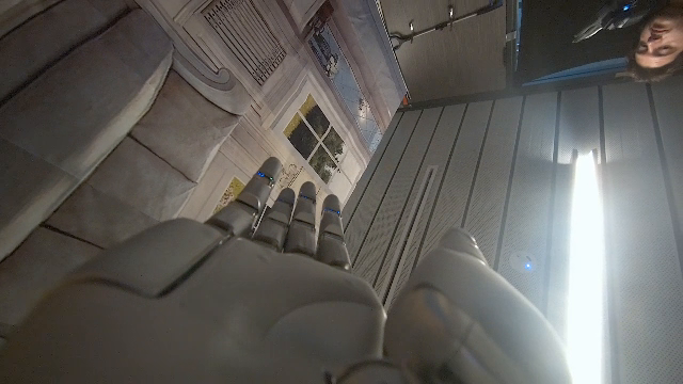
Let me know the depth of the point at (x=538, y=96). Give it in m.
About 1.30 metres.
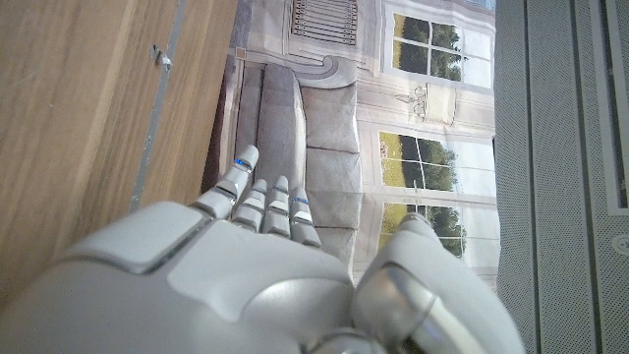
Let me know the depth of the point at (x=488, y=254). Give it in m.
About 0.66 metres.
